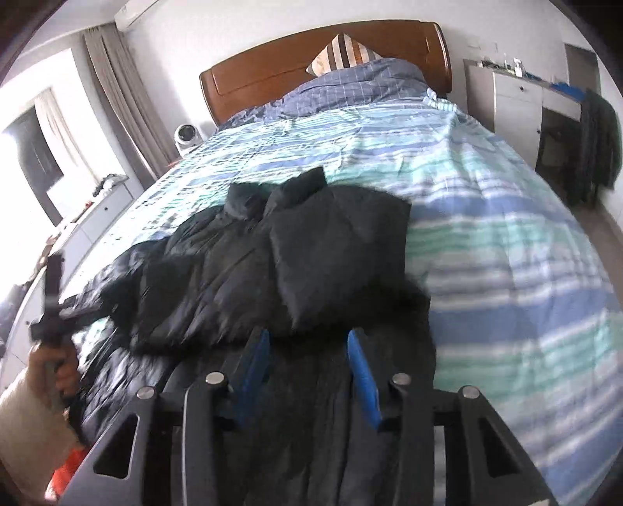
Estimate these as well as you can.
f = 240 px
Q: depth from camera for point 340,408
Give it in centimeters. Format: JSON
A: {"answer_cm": 15.9}
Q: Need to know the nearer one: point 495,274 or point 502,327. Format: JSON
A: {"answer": "point 502,327"}
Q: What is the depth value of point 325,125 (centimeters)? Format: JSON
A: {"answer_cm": 83.8}
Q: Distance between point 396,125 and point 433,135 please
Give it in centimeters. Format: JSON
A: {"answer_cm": 18.0}
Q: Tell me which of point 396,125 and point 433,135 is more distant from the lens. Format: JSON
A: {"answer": "point 396,125"}
